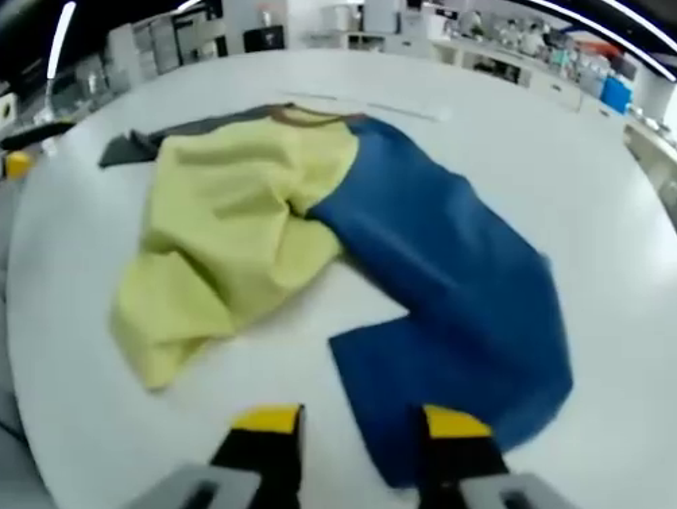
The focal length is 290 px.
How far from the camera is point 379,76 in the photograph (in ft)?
1.783

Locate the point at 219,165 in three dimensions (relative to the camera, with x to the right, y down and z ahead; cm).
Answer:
(-11.4, -8.6, 24.4)

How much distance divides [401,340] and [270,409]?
0.253 feet

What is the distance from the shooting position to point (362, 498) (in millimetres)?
90

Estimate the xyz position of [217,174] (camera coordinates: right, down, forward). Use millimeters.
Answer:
(-109, -73, 232)

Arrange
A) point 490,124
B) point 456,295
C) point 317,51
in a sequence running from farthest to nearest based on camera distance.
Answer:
point 317,51
point 490,124
point 456,295

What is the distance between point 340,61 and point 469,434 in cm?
88.8

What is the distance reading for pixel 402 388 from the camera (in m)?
0.124

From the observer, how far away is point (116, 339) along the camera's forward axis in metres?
0.144

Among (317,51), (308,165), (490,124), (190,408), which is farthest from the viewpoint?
(317,51)

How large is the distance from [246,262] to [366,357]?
8.2 cm

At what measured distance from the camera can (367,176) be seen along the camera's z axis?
23.9 centimetres

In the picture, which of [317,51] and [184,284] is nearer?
[184,284]

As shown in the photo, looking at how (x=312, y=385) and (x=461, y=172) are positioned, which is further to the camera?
(x=461, y=172)

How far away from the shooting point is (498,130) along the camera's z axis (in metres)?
0.345

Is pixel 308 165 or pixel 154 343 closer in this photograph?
pixel 154 343

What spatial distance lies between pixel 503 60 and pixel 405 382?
8.112 feet

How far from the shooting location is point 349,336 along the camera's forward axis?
146 millimetres

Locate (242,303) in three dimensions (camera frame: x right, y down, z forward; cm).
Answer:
(-5.5, 2.7, 15.2)

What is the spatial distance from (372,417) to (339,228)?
0.116 m

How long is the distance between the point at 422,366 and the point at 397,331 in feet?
0.079

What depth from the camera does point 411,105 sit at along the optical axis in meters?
0.391

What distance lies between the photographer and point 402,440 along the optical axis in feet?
0.348
